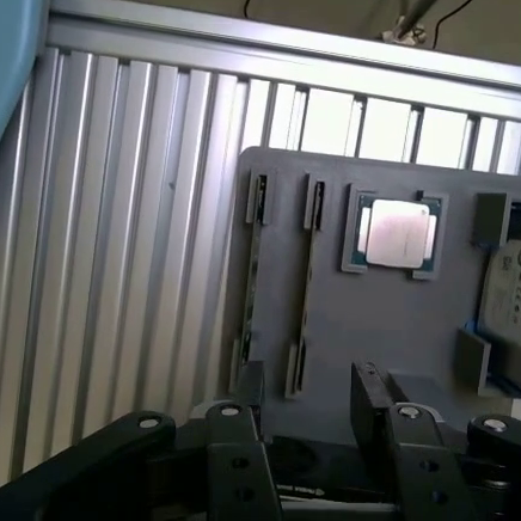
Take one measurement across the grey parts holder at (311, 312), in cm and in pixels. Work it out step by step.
True size: about 17.1 cm
Opposite edges: (229, 287), (476, 314)
Apparent size = sqrt((476 - 229)^2 + (314 - 287)^2) = 248 px
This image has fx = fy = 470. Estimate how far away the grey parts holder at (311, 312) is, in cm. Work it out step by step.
Depth = focal length * true size / apparent size = 470 * 17.1 / 248 = 32.4 cm
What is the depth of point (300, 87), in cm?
32.0
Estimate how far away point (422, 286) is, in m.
0.319
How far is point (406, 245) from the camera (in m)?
0.303
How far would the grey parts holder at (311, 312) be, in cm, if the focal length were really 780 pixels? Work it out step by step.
Depth = focal length * true size / apparent size = 780 * 17.1 / 248 = 53.8 cm
